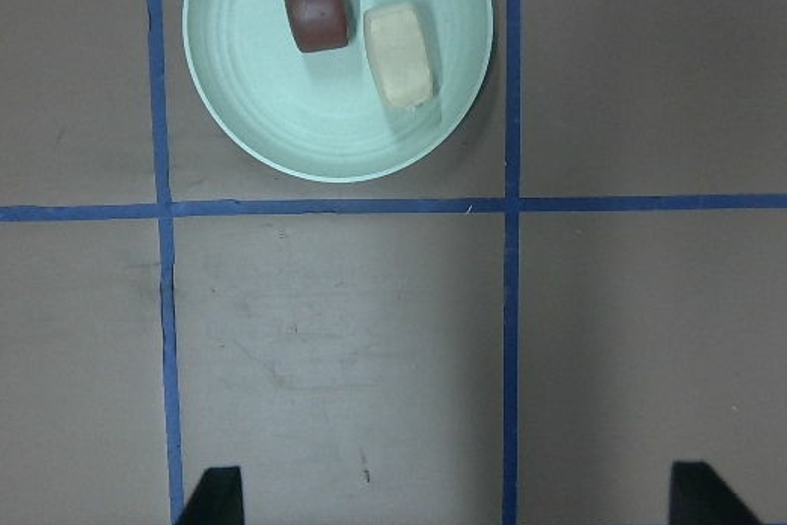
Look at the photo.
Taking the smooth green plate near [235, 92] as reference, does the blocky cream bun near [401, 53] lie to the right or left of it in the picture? Right
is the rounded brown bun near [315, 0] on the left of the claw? Yes
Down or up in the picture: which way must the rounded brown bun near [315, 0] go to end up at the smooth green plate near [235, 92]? Down
